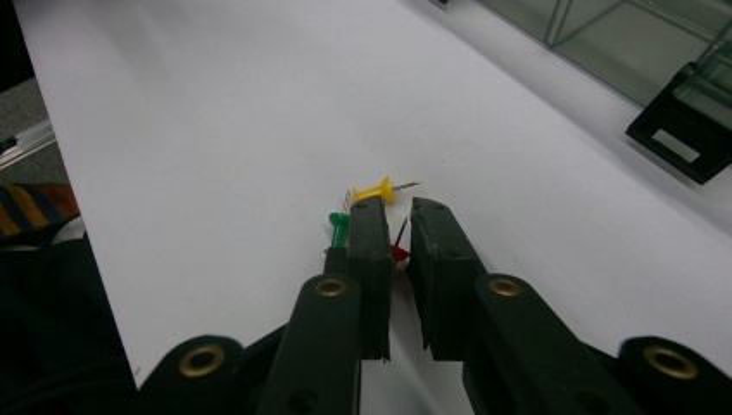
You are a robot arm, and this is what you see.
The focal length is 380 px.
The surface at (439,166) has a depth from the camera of 13.3 centimetres.
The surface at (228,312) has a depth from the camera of 11.8 centimetres.
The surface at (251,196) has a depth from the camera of 13.7 centimetres.
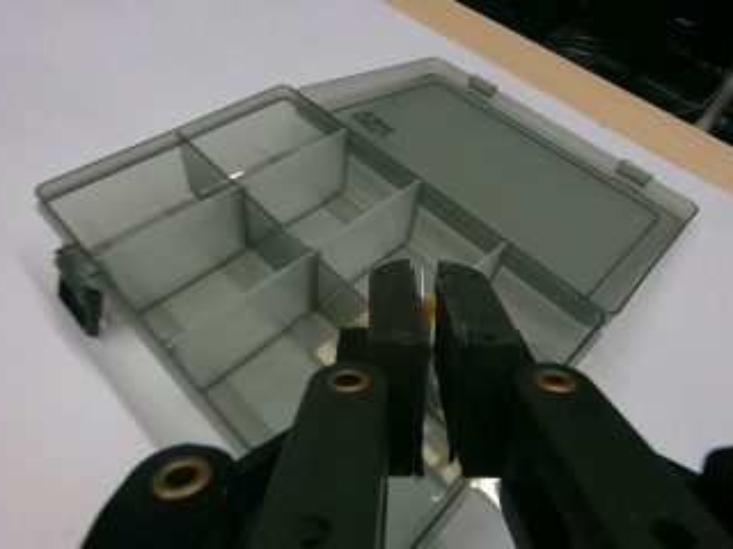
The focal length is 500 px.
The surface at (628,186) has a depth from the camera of 29.4 centimetres.
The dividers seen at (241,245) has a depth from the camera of 23.8 centimetres.
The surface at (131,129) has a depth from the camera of 29.4 centimetres.
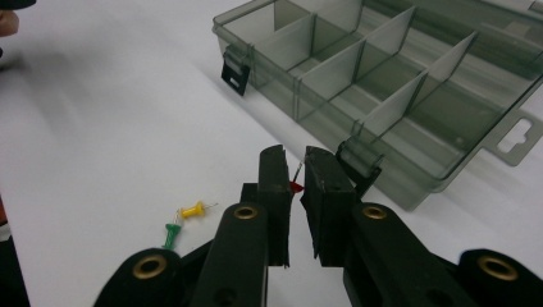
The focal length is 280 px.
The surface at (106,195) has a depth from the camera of 18.0 centimetres.
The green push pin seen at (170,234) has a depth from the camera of 15.9 centimetres.
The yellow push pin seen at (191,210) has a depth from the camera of 16.4 centimetres.
